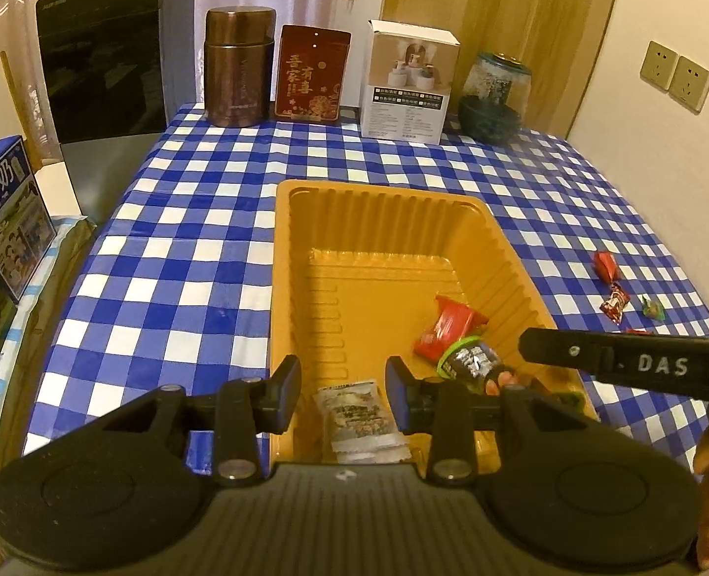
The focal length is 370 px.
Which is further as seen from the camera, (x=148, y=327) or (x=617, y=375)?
(x=148, y=327)

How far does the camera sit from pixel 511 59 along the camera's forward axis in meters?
0.513

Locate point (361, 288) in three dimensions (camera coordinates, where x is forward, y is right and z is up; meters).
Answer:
(0.338, 0.006, -0.001)

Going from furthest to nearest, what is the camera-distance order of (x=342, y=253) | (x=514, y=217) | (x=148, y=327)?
(x=514, y=217) > (x=342, y=253) > (x=148, y=327)

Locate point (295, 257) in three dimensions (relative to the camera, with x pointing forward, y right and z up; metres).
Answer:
(0.309, -0.050, 0.026)

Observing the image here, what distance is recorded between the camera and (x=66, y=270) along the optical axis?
673mm

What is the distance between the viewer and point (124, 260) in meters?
0.311

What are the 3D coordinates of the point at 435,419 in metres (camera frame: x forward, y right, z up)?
(0.081, 0.019, -0.031)

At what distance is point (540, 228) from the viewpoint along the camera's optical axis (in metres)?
0.453

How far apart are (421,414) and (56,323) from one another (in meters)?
0.861

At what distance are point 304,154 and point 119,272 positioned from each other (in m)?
0.301

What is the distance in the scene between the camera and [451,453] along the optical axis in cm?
6.7

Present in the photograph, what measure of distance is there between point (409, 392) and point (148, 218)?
36.5 cm

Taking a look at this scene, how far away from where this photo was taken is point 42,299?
569 mm

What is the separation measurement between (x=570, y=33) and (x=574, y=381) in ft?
2.410

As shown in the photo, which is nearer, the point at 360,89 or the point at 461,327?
the point at 461,327

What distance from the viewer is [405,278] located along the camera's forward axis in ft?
1.174

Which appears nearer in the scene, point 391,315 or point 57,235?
point 391,315

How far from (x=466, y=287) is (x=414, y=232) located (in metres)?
0.077

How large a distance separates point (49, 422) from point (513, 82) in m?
0.753

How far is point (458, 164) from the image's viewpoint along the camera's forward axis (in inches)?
21.03

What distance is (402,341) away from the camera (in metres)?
0.306

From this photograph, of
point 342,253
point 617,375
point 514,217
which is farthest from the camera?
point 514,217
